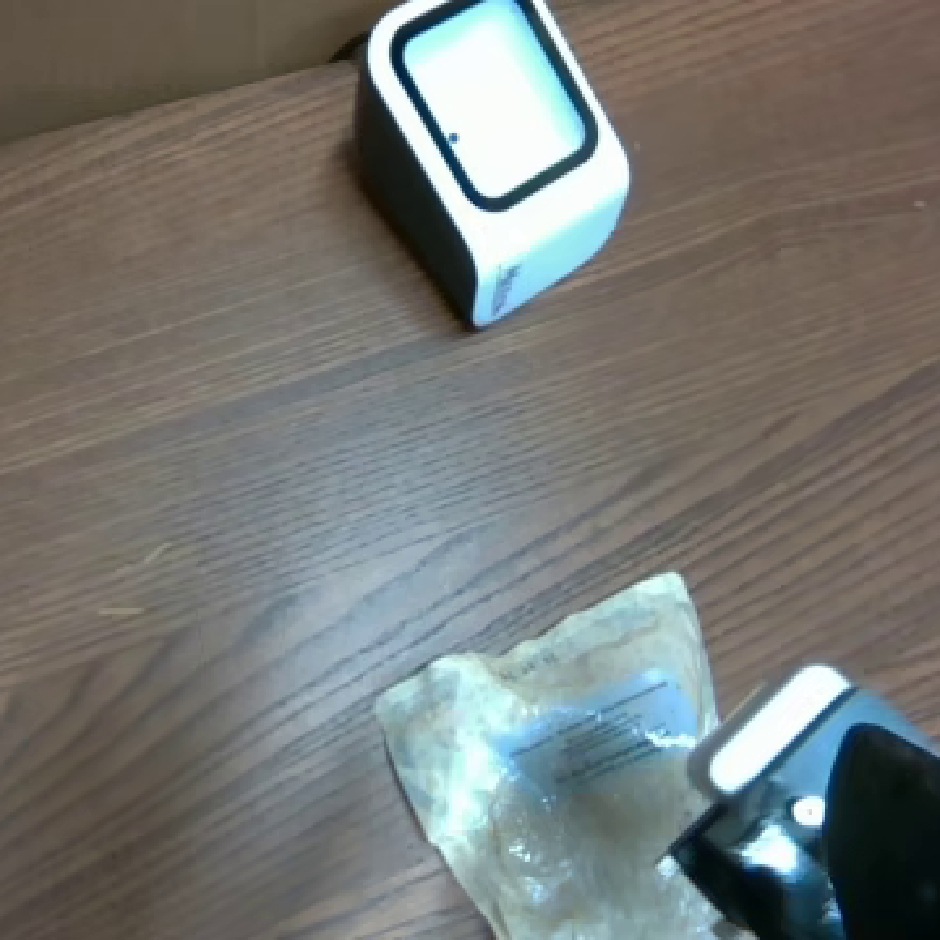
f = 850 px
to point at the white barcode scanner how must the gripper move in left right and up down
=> 5.3 cm to the right and 3.4 cm up
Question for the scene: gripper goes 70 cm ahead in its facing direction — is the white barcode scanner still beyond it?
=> No
